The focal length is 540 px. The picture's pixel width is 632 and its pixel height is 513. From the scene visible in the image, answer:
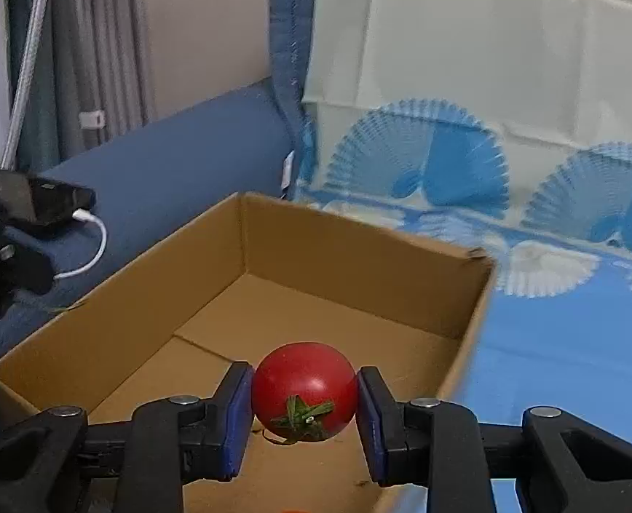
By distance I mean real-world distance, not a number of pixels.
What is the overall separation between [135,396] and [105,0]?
2.859 feet

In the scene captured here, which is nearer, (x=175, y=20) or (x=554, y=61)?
(x=554, y=61)

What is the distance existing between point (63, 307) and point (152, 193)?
0.598 feet

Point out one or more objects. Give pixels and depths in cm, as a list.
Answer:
- red tomato [306,390]: 12.5 cm

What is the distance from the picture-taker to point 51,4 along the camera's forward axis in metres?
0.797

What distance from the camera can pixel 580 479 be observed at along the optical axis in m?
0.067

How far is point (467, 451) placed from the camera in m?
0.080

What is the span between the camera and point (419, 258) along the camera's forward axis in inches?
20.30

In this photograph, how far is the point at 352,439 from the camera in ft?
1.413

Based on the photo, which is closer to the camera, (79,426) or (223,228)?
(79,426)

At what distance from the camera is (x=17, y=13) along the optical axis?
33.91 inches

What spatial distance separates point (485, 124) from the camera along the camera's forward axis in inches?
28.53

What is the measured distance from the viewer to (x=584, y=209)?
27.52 inches

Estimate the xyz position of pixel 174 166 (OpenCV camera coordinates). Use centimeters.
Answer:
(-16.5, -10.5, 61.8)

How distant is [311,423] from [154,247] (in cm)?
39.2

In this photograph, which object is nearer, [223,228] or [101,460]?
[101,460]

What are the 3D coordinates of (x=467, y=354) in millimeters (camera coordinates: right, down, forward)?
(108, 70, 376)

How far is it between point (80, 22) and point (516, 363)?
87.0 cm
